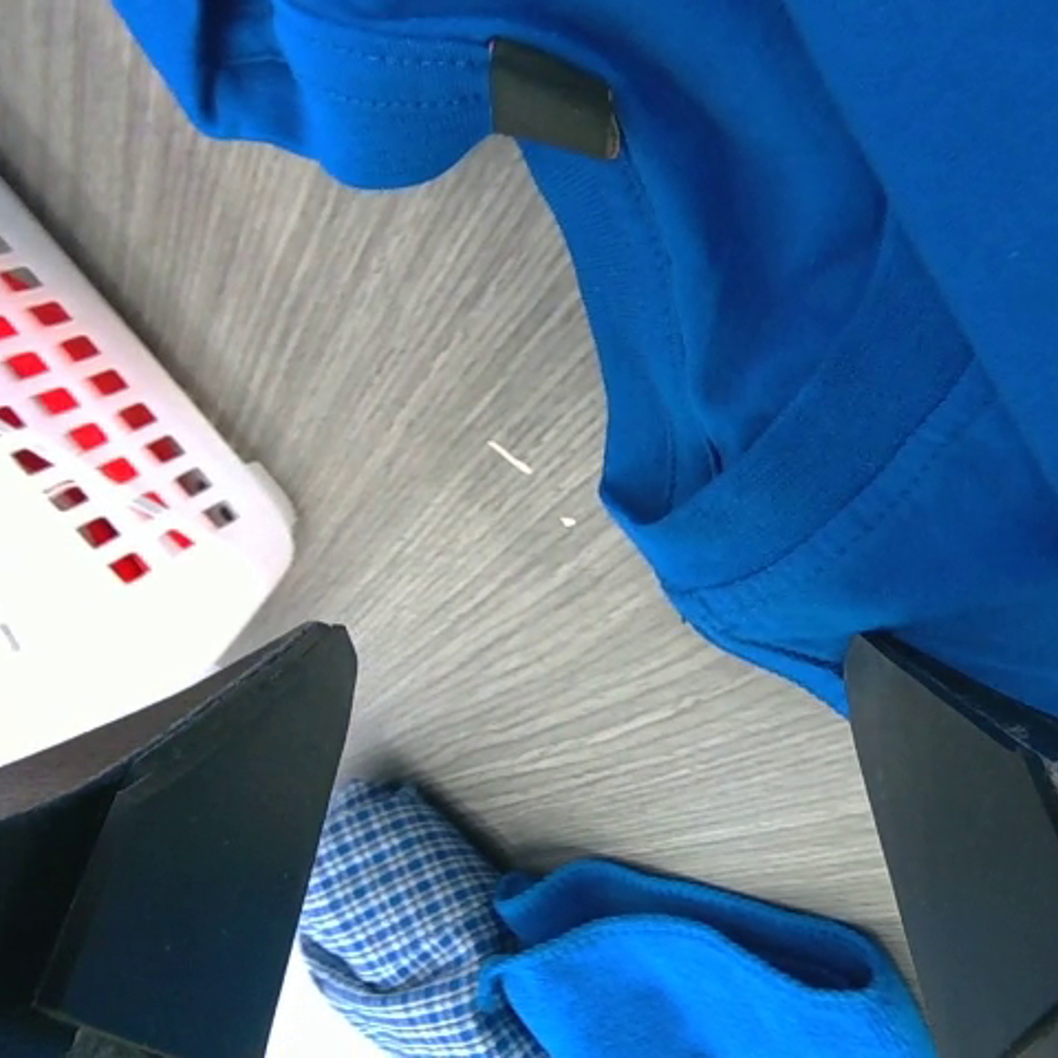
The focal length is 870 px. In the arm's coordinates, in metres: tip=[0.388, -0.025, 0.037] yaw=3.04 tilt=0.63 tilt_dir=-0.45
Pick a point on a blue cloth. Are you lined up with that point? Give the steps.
Blue cloth: at (635, 964)
Going straight down, the gripper lands at: (672, 566)
Gap right in the image ≈ 0.003 m
Gap up in the image ≈ -0.139 m
Image right, in the arm's axes = (cos(yaw), sin(yaw)) = (cos(3.04), sin(3.04)) = (-0.995, 0.101)
Image up, in the arm's axes = (-sin(yaw), cos(yaw)) = (-0.101, -0.995)
Move = gap right * image right + gap up * image up = 0.003 * (-0.995, 0.101) + (-0.139) * (-0.101, -0.995) = (0.011, 0.139) m
New position = tip + move = (0.388, -0.025) + (0.011, 0.139) = (0.399, 0.114) m
Distance to move = sqrt(0.011^2 + 0.139^2) = 0.139 m
Lined up (within 0.02 m)? 0.139 >= 0.02, so no
